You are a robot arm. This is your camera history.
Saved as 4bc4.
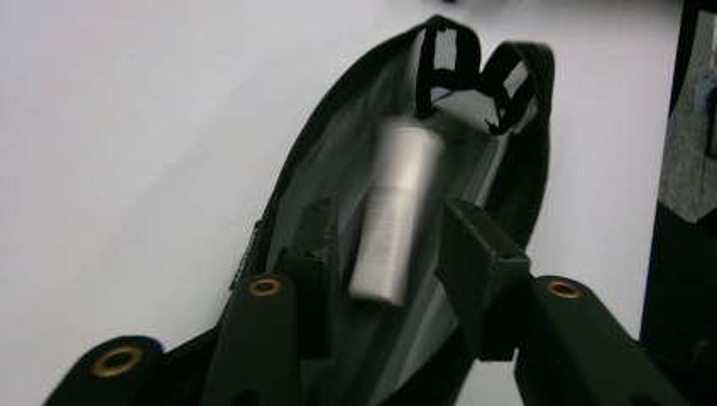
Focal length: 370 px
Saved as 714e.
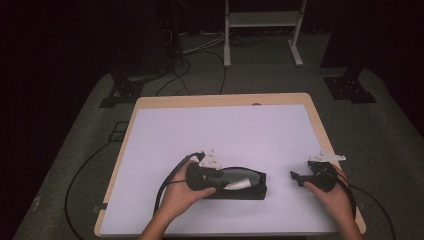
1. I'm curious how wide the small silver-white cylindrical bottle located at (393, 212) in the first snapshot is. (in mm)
Something like 29 millimetres.
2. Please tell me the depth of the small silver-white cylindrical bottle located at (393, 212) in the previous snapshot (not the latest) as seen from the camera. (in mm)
Roughly 187 millimetres from the viewpoint.
